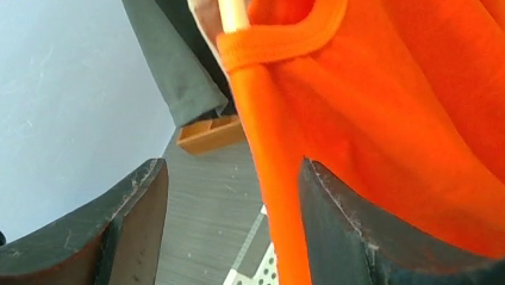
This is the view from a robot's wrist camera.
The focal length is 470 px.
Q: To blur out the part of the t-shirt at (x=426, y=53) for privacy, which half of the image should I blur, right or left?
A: Right.
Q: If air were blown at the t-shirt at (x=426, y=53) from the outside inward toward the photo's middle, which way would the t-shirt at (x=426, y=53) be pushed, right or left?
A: Left.
